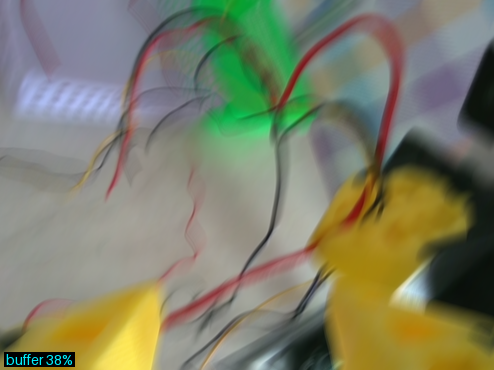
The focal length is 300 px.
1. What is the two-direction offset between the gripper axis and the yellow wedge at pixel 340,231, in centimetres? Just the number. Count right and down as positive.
+3.7, -0.5
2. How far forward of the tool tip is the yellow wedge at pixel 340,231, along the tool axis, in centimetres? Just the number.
3.0
